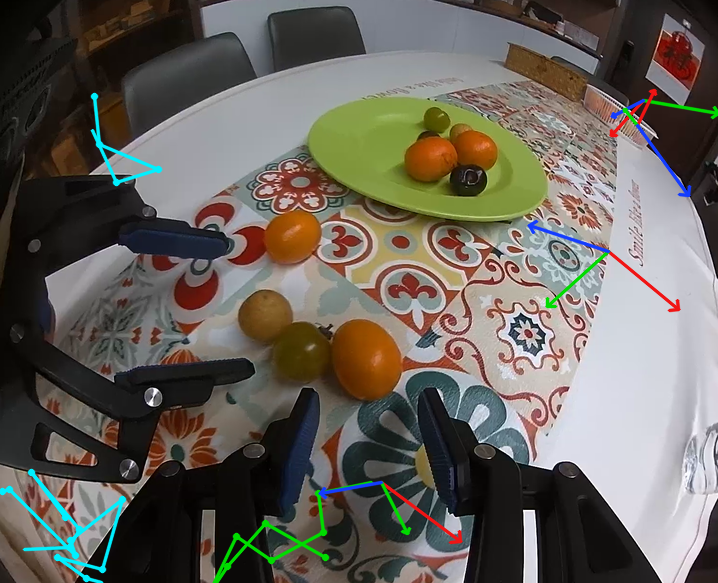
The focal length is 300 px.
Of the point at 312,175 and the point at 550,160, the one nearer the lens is the point at 312,175.
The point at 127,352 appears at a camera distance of 0.14 m.
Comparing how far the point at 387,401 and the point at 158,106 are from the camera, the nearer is the point at 387,401.
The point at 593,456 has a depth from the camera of 0.11 m.
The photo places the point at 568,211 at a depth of 0.23 m.
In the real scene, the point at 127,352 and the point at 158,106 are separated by 0.78 m, point to point.
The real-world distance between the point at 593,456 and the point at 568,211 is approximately 0.22 m.
